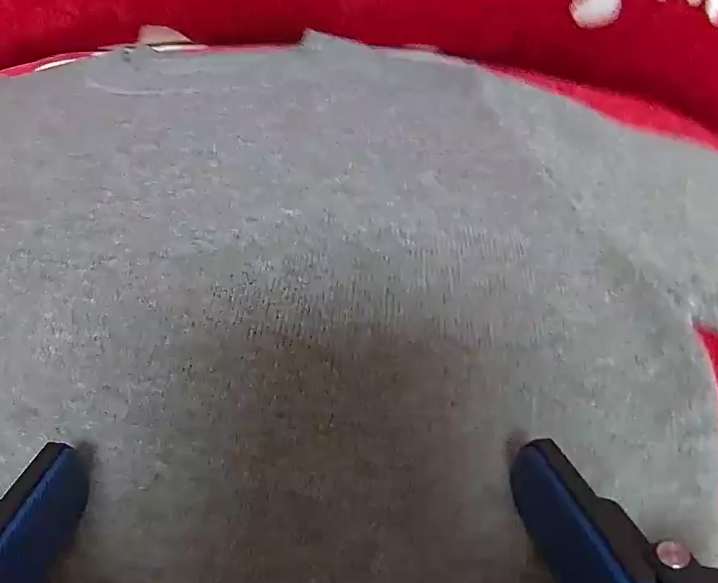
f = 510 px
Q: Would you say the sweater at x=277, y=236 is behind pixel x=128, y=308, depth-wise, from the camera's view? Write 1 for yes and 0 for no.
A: 1
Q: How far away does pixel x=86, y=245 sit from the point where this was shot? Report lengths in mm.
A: The depth is 156mm.
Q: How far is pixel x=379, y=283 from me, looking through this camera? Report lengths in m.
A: I'd estimate 0.153m.
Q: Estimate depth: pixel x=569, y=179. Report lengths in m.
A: The depth is 0.197m.
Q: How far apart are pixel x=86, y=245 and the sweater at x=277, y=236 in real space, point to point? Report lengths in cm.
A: Best guess: 6.7cm.
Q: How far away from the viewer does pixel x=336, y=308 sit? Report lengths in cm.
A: Depth: 14.6cm.
